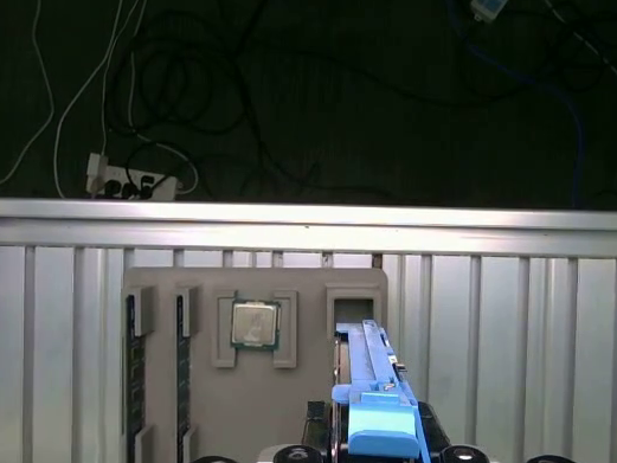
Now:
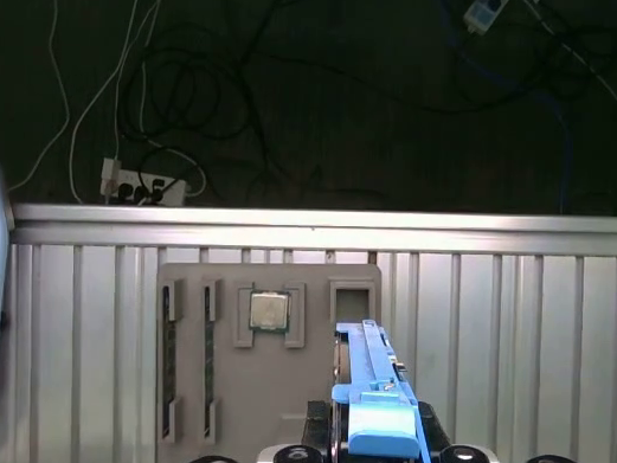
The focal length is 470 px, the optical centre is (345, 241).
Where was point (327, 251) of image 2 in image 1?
[324, 253]
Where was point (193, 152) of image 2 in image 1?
[185, 147]
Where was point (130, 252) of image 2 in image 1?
[92, 255]
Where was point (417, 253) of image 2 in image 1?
[429, 256]
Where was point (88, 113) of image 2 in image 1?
[73, 106]
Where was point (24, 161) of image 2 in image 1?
[6, 157]
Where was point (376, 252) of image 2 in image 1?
[381, 255]
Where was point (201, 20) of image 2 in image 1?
[193, 8]
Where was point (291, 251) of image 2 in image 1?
[282, 253]
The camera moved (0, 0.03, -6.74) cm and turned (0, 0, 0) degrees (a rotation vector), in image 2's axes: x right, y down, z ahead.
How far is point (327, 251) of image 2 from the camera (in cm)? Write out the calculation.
Match in image 1: (324, 253)
Lens distortion: small
Corrected for the turn = (324, 253) rotated by (0, 0, 0) degrees = (324, 253)
Disparity in x = 324 - 327 = -3 px, too small to triangulate
Estimated depth ≈ 44.4 cm
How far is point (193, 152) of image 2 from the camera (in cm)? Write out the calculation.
Match in image 1: (185, 147)
Lens distortion: small
Corrected for the turn = (185, 147) rotated by (0, 0, 0) degrees = (185, 147)
Disparity in x = 185 - 193 = -8 px, too small to triangulate
Estimated depth ≈ 126.7 cm
